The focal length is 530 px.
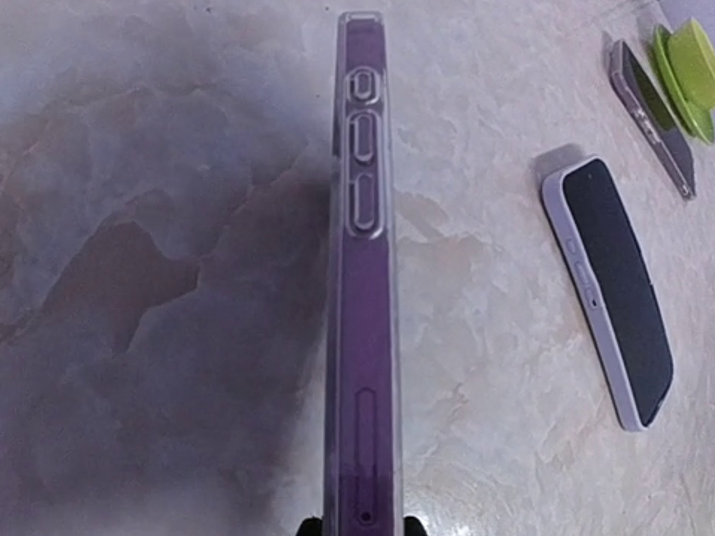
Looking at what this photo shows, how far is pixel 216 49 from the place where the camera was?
15.9 centimetres

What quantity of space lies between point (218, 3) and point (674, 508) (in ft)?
1.266

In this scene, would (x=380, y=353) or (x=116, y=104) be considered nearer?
(x=380, y=353)

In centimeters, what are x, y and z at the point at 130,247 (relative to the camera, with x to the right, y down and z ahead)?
(-5.9, -0.5, 12.9)

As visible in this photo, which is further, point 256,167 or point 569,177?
point 569,177

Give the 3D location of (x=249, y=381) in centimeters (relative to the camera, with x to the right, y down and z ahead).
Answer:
(-3.0, 3.1, 14.1)

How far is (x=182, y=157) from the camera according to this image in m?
0.144

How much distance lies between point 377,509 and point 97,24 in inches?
5.94

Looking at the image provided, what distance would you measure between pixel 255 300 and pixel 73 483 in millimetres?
71

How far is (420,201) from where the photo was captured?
0.198 m

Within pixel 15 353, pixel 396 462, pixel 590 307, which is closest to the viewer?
pixel 396 462

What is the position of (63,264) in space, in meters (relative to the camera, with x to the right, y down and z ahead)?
(-0.073, -0.001, 0.117)

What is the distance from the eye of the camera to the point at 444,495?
172 mm

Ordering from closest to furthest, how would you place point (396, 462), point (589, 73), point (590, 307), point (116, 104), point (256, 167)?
point (396, 462) < point (116, 104) < point (256, 167) < point (590, 307) < point (589, 73)

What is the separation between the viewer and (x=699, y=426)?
33.6cm

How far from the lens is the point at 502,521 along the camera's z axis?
0.186 meters

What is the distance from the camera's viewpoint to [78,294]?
118 millimetres

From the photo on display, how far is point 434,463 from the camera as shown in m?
0.172

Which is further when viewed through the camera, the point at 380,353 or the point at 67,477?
the point at 67,477

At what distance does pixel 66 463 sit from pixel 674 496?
0.355m

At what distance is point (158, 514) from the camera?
11.6 centimetres

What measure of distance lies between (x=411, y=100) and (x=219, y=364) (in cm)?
13.3

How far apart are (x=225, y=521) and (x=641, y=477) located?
25.0 cm
